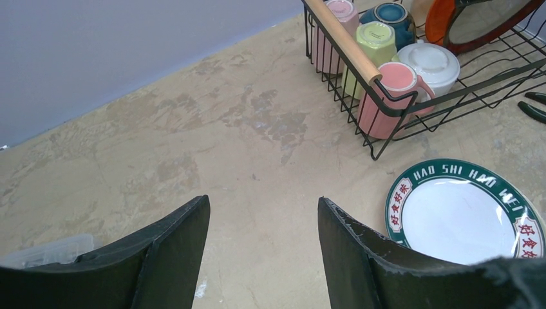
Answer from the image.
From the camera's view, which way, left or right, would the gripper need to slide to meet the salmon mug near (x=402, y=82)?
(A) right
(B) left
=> A
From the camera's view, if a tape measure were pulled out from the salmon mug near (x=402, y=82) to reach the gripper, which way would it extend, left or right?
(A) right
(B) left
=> B
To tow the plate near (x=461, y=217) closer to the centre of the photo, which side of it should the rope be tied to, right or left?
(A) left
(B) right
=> A
